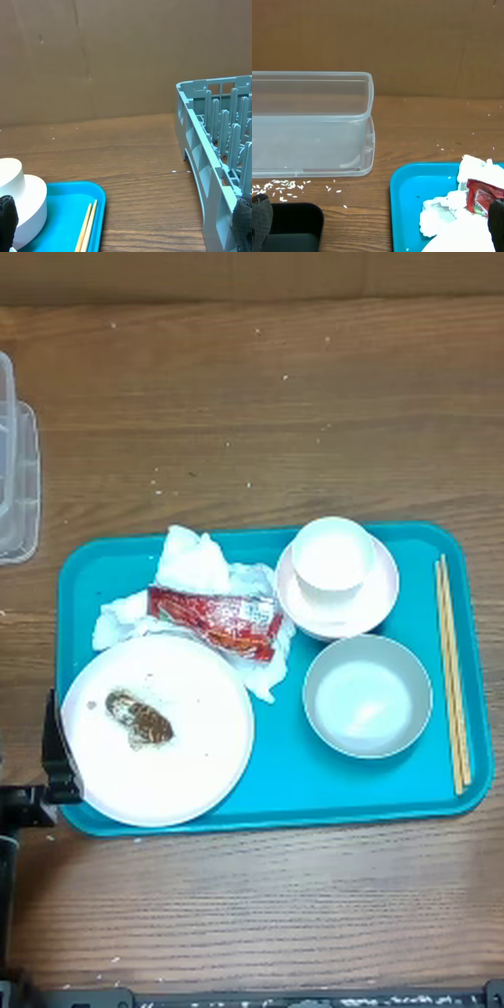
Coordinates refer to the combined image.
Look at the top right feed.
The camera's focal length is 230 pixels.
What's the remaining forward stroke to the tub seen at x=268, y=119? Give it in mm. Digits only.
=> 203
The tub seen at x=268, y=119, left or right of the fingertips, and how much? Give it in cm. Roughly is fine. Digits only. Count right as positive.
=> -15
